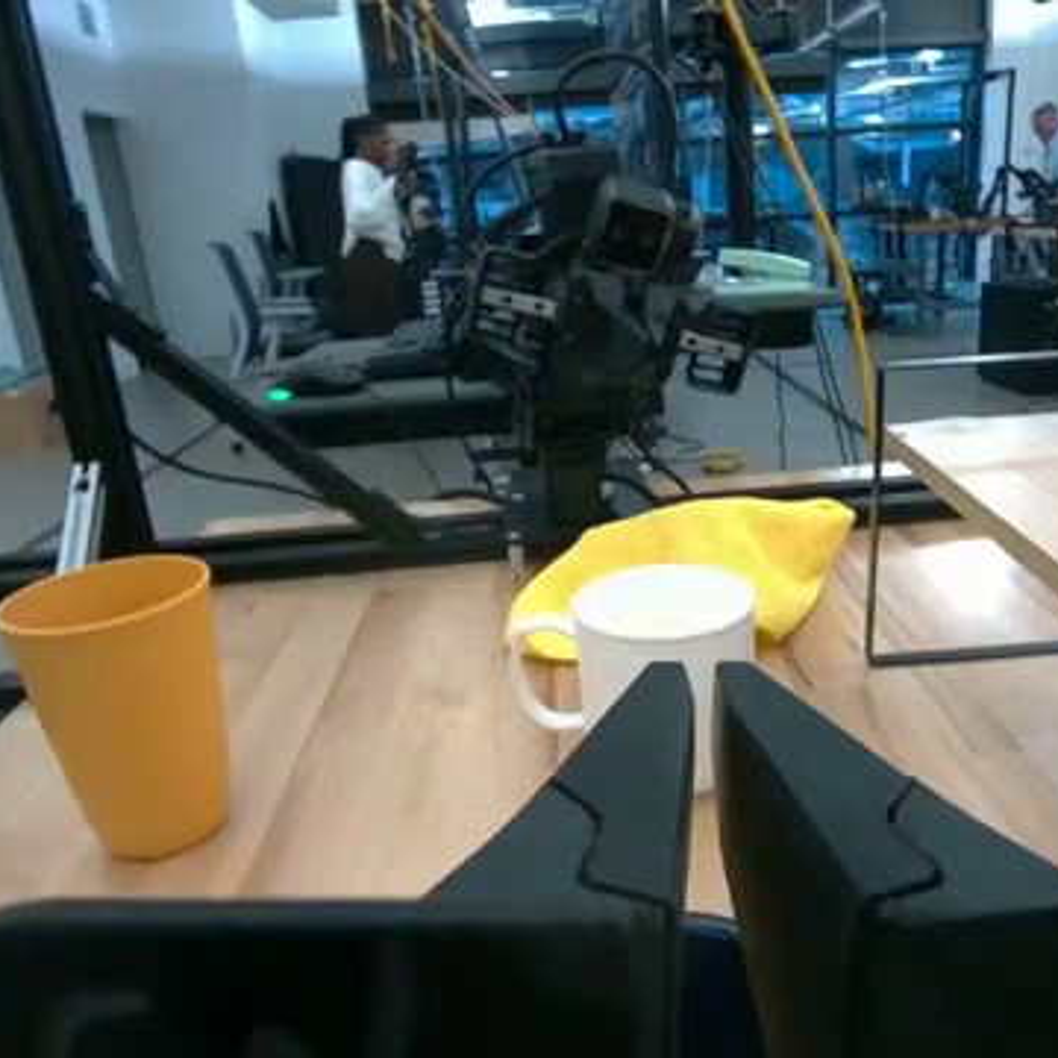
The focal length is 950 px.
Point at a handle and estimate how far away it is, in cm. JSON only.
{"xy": [548, 621], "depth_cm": 58.4}
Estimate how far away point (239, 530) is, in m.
0.859
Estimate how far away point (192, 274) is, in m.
5.198
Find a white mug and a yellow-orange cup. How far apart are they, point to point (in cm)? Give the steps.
White mug: at (659, 612), depth: about 43.7 cm
Yellow-orange cup: at (110, 636), depth: about 38.3 cm
Offset in the image plane: about 22.5 cm
Depth offset = 43.7 - 38.3 = 5.4 cm
Distance = sqrt(offset in the image plane^2 + depth offset^2) = sqrt(22.5^2 + 5.4^2) = 23.1 cm
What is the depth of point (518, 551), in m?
0.743
